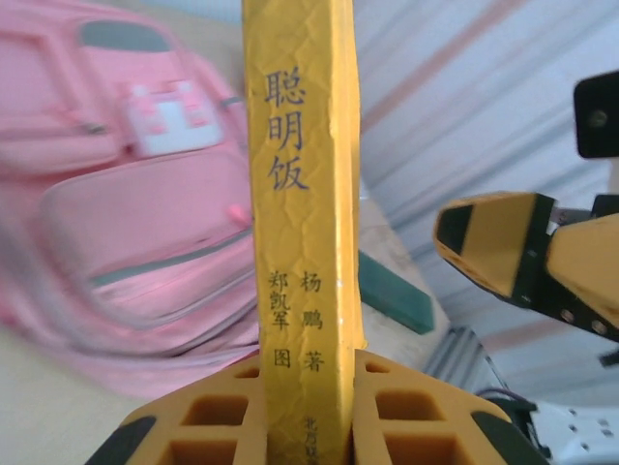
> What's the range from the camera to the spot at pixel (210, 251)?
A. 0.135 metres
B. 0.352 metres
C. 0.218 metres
B
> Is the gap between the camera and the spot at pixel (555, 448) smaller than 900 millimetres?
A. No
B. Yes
B
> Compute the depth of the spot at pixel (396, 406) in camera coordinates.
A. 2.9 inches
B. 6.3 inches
A
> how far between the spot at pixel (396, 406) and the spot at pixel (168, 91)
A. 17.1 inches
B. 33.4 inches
A
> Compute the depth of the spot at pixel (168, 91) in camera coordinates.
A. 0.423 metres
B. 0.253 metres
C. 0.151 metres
A
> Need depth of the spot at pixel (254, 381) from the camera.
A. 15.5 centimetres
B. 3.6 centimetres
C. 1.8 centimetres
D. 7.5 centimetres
D
